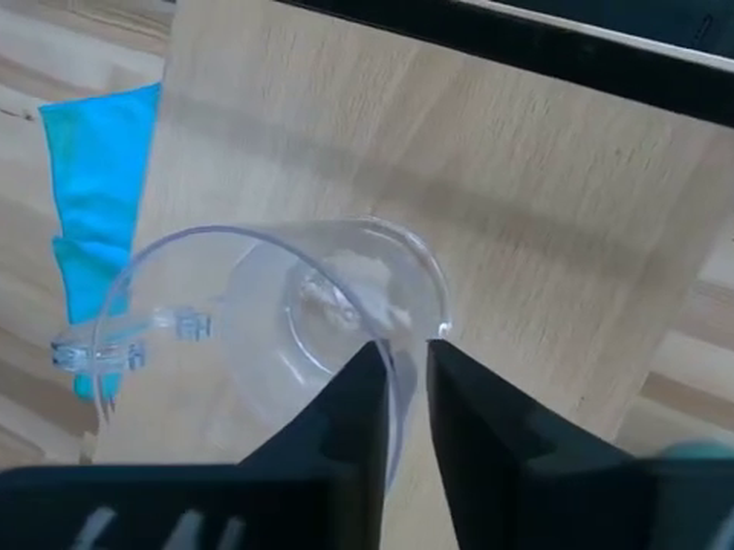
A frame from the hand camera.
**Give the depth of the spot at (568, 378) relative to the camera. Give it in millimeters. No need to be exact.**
Maybe 160 millimetres.

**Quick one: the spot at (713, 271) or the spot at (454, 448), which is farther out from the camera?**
The spot at (713, 271).

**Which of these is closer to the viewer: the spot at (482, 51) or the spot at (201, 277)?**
It looks like the spot at (482, 51) is nearer.

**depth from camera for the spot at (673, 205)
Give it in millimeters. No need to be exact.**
142 millimetres.

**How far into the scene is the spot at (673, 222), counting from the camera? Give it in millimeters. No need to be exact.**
Around 143 millimetres.

